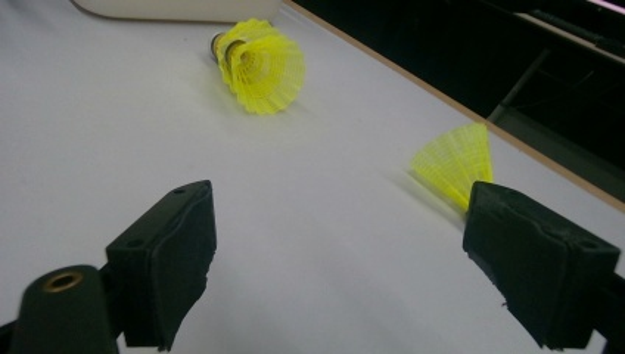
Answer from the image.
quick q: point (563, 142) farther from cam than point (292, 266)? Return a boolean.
True
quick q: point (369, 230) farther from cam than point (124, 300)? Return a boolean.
True
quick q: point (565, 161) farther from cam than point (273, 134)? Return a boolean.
True
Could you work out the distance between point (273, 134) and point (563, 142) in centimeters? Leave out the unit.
165.4
